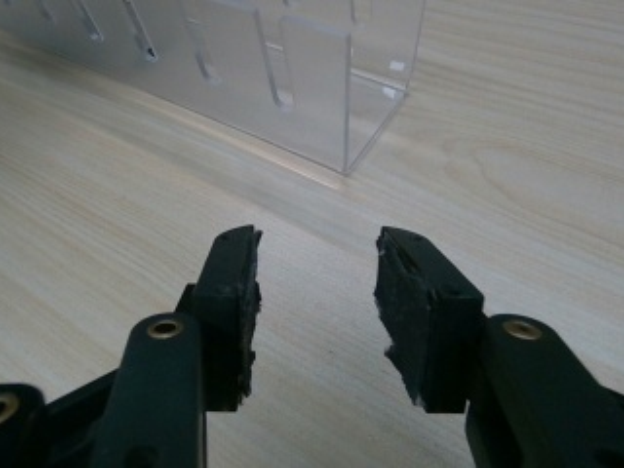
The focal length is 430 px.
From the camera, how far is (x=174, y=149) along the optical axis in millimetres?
202

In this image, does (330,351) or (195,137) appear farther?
(195,137)

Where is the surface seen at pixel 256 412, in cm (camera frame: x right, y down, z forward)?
(-1.8, 5.8, 13.7)

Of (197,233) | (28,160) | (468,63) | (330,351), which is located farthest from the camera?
(468,63)

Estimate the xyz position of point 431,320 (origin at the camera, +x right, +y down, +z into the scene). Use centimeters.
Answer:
(2.0, 1.5, 7.3)

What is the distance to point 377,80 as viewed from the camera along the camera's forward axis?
21.7 centimetres

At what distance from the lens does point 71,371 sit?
0.478 feet

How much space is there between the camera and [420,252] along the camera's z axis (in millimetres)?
89

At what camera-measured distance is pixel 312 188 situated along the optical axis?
0.609ft

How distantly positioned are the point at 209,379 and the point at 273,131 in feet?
0.449

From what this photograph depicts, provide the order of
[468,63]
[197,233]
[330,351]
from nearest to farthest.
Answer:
[330,351] < [197,233] < [468,63]

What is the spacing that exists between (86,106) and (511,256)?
0.221 m

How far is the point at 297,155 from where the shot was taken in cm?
19.6

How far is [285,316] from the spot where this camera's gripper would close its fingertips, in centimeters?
4.9

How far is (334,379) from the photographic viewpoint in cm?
14.2

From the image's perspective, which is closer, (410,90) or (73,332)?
(73,332)

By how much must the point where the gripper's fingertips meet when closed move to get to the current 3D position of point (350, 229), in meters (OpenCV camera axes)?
(0.015, -0.008, 0.061)

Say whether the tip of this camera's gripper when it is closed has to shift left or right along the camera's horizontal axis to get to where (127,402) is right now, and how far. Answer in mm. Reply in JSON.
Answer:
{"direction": "left", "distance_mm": 24}

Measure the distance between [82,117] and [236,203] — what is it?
0.109 metres

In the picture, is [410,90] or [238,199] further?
[410,90]

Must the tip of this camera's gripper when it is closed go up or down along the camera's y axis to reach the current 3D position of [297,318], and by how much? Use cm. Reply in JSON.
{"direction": "down", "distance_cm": 2.4}

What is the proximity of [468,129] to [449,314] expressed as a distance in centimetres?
14.9

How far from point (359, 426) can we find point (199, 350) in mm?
88

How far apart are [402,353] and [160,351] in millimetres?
48

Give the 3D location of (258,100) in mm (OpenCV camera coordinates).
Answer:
(-23, -57, 179)

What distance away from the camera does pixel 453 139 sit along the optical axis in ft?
0.646

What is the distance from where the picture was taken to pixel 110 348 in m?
0.150
